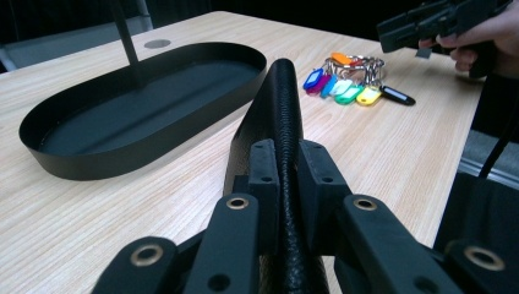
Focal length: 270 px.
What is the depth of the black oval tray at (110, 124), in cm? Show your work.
Physical size ≈ 28.4 cm
Edge pixels: (33, 154), (264, 67)
Size in pixels = √((264 - 33)² + (154 - 67)²) = 247 px
Distance from the camera = focal length · physical size / size in pixels = 270 · 28.4 / 247 = 31.0 cm
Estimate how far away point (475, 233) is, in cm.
20.8
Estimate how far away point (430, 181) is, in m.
0.233
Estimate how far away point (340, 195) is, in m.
0.077
